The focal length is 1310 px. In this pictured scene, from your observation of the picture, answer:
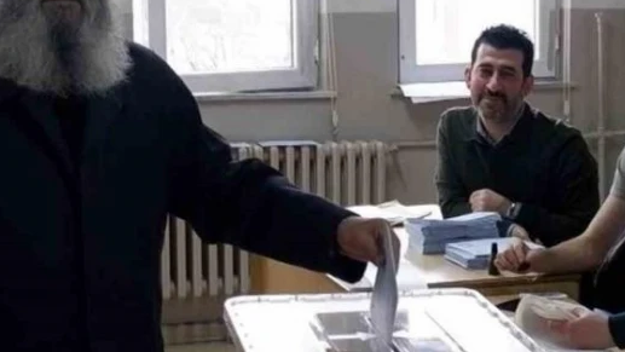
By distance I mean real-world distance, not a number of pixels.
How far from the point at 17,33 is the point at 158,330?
44cm

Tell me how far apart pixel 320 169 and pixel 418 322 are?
3.38m

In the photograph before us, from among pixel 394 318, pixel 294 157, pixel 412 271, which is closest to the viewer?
pixel 394 318

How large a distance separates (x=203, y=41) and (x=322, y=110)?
0.52 metres

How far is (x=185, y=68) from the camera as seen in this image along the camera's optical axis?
508 cm

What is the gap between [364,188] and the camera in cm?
509

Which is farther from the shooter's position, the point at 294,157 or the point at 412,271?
the point at 294,157

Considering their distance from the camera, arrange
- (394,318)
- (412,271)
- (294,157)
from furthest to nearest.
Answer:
(294,157) → (412,271) → (394,318)

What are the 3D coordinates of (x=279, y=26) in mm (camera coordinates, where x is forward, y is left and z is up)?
(5166, 124, 582)

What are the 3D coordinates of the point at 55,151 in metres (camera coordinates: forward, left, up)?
(1.74, 0.33, 0.03)

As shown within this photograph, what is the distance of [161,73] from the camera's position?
1.91 m

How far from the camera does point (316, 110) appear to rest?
5.14 metres

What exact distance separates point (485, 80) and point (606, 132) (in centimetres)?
168

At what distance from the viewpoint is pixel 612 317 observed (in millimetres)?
2342

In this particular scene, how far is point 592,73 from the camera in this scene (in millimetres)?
5298

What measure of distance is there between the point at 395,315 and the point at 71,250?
0.44 m

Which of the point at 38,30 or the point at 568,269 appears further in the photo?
the point at 568,269

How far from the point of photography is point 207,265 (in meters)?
5.16

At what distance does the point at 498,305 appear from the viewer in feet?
9.37

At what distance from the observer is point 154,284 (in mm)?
1823

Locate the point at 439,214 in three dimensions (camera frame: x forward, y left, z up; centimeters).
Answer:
(383, -37, -11)

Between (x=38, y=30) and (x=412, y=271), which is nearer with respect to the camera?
(x=38, y=30)

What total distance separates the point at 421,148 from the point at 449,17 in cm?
55
